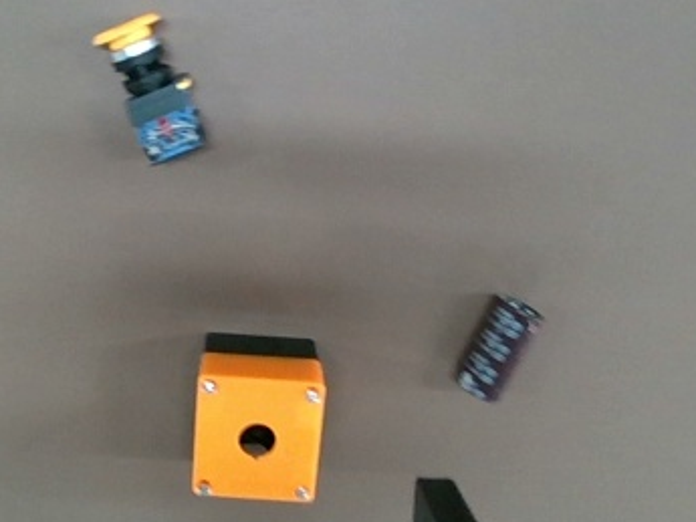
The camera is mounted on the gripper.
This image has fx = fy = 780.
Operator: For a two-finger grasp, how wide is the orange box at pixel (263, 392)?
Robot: About 0.072 m
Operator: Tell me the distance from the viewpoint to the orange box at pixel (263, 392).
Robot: About 0.446 m
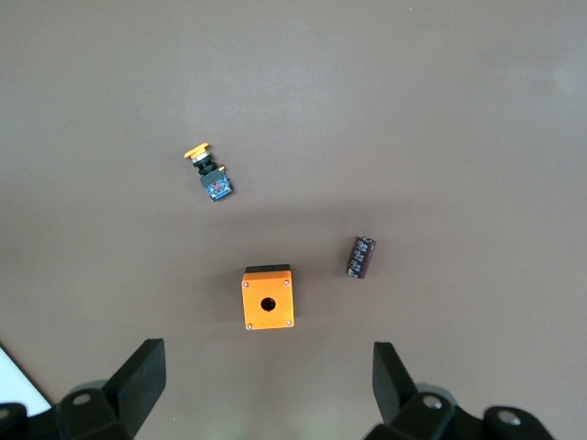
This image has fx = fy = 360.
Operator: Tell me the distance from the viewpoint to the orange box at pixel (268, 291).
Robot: About 0.515 m
